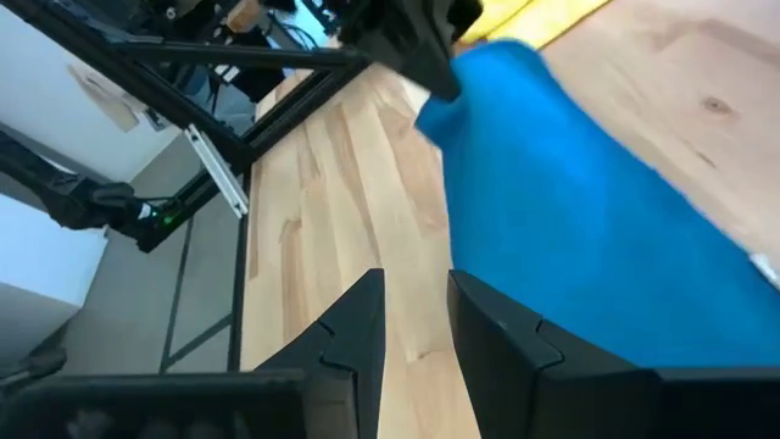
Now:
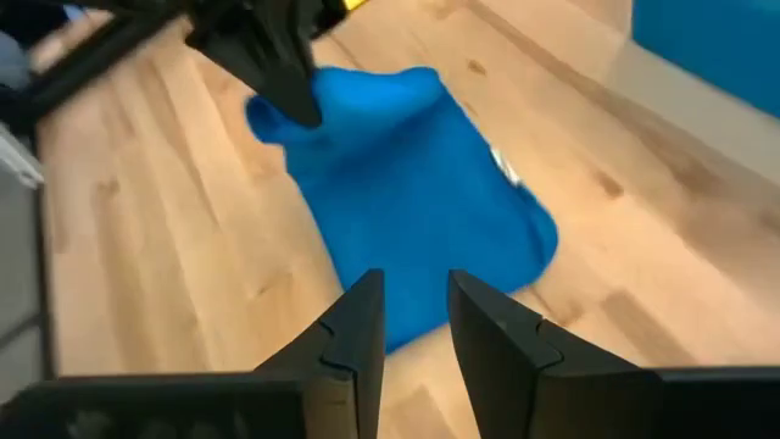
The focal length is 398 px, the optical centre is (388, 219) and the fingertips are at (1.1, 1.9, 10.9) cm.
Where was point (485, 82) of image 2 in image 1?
[732, 123]
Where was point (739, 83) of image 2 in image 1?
out of view
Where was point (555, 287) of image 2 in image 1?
out of view
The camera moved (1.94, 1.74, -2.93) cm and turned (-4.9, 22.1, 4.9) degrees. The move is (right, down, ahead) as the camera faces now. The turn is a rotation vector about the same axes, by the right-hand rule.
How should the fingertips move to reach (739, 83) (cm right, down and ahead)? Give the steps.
Same point in image 1: out of view, so can't triangulate
Estimated depth ≈ 24.2 cm
Right of the camera ≈ 21.6 cm
Down from the camera ≈ -8.3 cm
From the fingertips = (right, down, depth) - fingertips = (21.6, -8.3, 24.2) - (1.1, 1.9, 10.9) = (20.5, -10.2, 13.3) cm
If I closed now, would that point be between the fingertips? no
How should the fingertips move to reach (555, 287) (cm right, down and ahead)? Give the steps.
Same point in image 1: out of view, so can't triangulate
Estimated depth ≈ 24.1 cm
Right of the camera = (x - centre x) × depth / focal length = (555 - 388) × 24.1 / 398 = 10.1 cm
Down from the camera = (y - centre y) × depth / focal length = (287 - 219) × 24.1 / 398 = 4.1 cm
From the fingertips = (right, down, depth) - fingertips = (10.1, 4.1, 24.1) - (1.1, 1.9, 10.9) = (9.0, 2.2, 13.2) cm
If I closed now, would that point be between the fingertips? no
